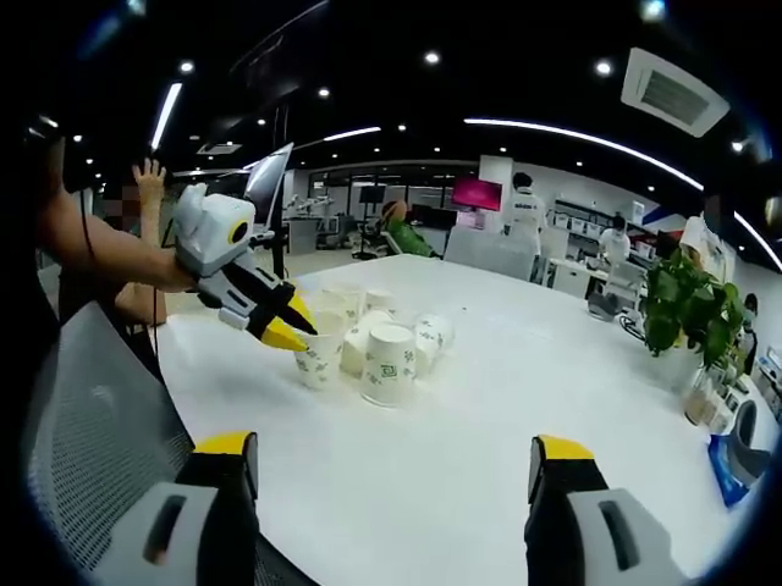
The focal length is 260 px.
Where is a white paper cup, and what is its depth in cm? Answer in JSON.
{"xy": [357, 336], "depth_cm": 34.0}
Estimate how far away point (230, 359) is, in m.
0.343
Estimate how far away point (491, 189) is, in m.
2.653
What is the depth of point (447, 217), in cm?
438.6
